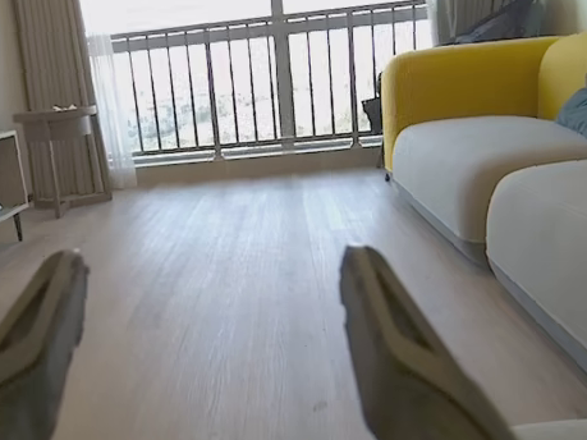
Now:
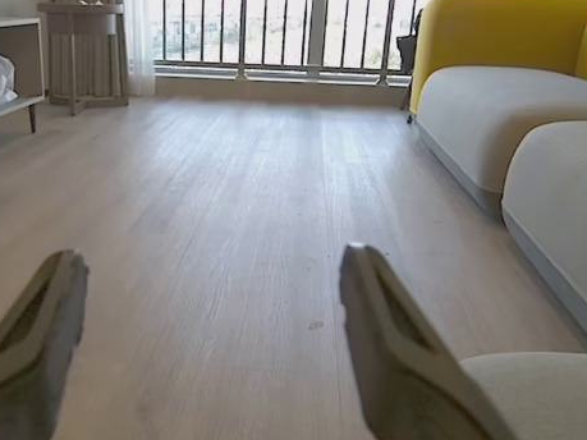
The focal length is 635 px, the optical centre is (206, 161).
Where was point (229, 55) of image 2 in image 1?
[204, 139]
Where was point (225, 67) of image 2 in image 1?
[202, 150]
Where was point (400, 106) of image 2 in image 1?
[377, 166]
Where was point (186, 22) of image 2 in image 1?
[158, 113]
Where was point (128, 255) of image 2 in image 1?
[126, 357]
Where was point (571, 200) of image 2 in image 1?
[549, 244]
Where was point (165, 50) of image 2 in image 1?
[142, 142]
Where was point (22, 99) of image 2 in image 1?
[6, 209]
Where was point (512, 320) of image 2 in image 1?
[515, 372]
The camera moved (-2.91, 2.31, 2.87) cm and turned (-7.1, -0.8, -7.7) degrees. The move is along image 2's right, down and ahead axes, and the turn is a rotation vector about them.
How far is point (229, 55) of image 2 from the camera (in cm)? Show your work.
Same point in image 1: (204, 139)
Lens distortion: small
With the camera's turn undone = (204, 139) rotated by (7.1, 0.8, 7.7) degrees = (221, 60)
Parallax in x = 221 - 229 = -8 px, too small to triangulate
Depth by eye ≈ 358.9 cm
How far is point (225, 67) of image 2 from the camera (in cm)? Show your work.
Same point in image 1: (202, 150)
Lens distortion: small
With the camera's turn undone = (202, 150) rotated by (7.1, 0.8, 7.7) degrees = (218, 71)
Parallax in x = 218 - 225 = -7 px, too small to triangulate
Depth by eye ≈ 358.2 cm
